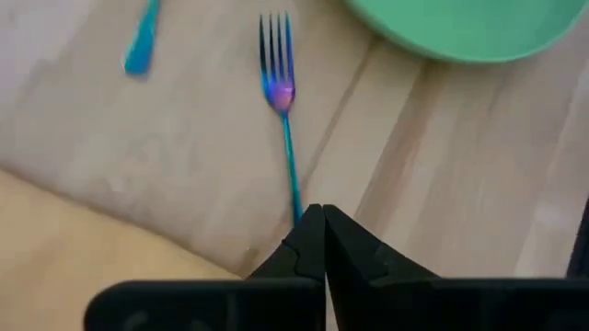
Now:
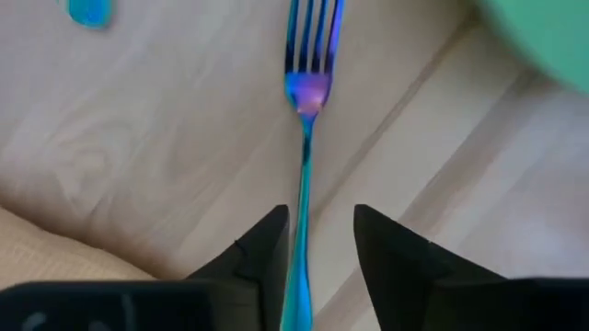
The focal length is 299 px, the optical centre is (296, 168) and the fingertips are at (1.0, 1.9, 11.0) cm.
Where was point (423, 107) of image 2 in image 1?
[359, 103]
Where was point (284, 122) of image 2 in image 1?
[266, 124]
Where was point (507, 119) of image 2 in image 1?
[420, 106]
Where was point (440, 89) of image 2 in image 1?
[367, 91]
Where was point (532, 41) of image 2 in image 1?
[405, 34]
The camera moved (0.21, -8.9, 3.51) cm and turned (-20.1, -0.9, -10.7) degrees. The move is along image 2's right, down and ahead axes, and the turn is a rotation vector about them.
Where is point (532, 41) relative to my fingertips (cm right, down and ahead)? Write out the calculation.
In image 1: (405, 34)
Lens distortion: small
Without the rotation = (405, 34) rotated by (20.1, 0.9, 10.7) degrees = (480, -91)
Disparity in y = -91 − 41 = -132 px
Pixels from centre = -91 − 168 = -259 px
Depth = (focal length × move down − pixels from centre × move ahead) ÷ disparity = (299 × (-8.9) − (-259) × 3.51) ÷ (-132) = (-2661.1 − (-909.09)) ÷ (-132) = -1752.01 ÷ (-132) = 13.3 cm
Right of the camera = (x − centre x) × depth ÷ focal length = (532 − 296) × 13.3 ÷ 299 = 10.5 cm
Down from the camera = (y − centre y) × depth ÷ focal length = (41 − 168) × 13.3 ÷ 299 = -5.6 cm
From the fingertips = (right, down, depth) − fingertips = (10.5, -5.6, 13.3) − (1.0, 1.9, 11.0) = (9.5, -7.5, 2.3) cm
Would closing now pinch that exact spot? no
